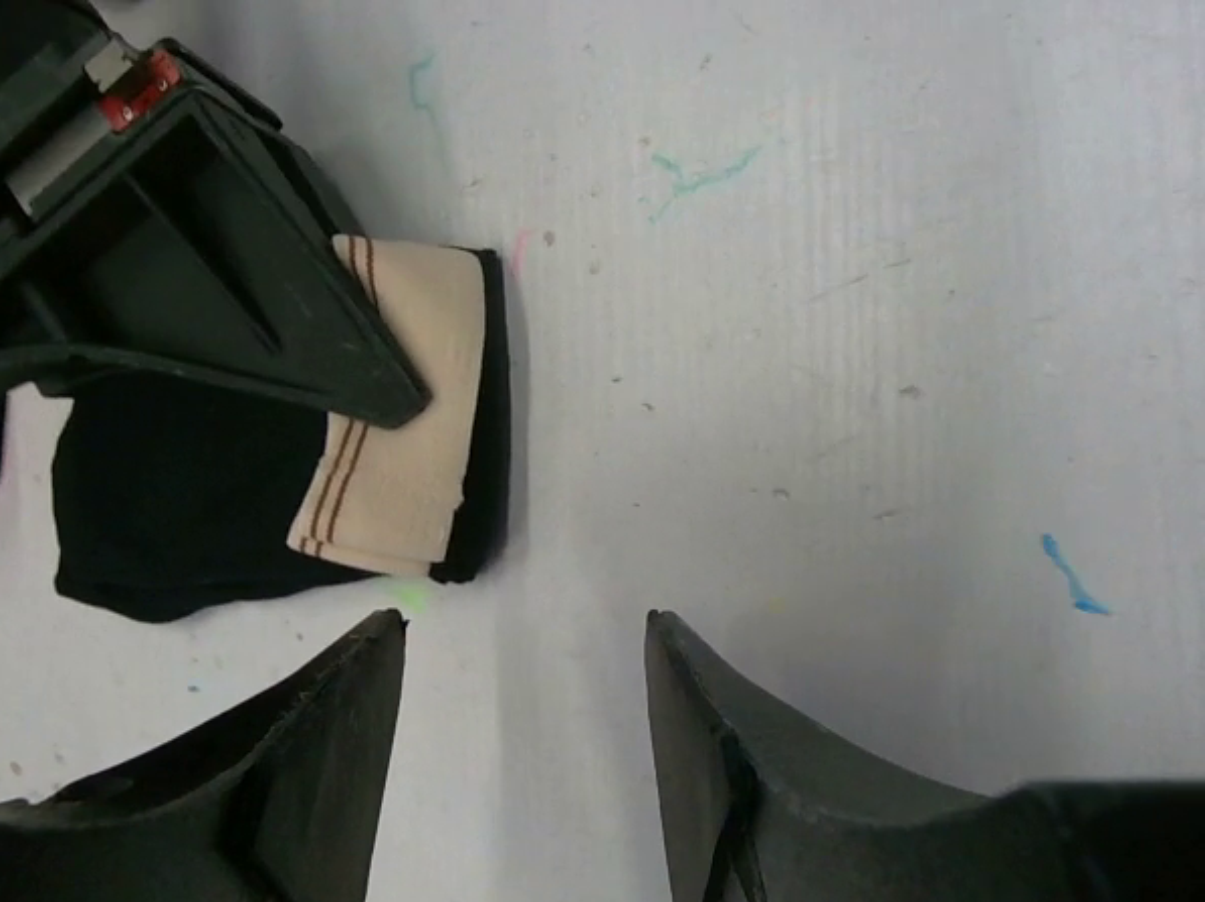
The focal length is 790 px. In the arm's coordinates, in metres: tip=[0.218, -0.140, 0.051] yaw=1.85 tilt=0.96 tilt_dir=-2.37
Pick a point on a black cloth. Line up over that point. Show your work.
Black cloth: pixel (180, 479)
Going straight down, the gripper lands at: (634, 591)
Error right in the image ≈ -0.158 m
Error up in the image ≈ 0.023 m
Image right, in the arm's axes = (cos(yaw), sin(yaw)) = (cos(1.85), sin(1.85)) = (-0.276, 0.961)
Image up, in the arm's axes = (-sin(yaw), cos(yaw)) = (-0.961, -0.276)
Move = error right × image right + error up × image up = -0.158 × (-0.276, 0.961) + 0.023 × (-0.961, -0.276) = (0.022, -0.158) m
Target = tip + move = (0.218, -0.140) + (0.022, -0.158) = (0.240, -0.298) m
Distance to move = √(0.022² + (-0.158)²) = 0.160 m
Lined up before moving (within 0.02 m)? 0.160 ≥ 0.02, so no
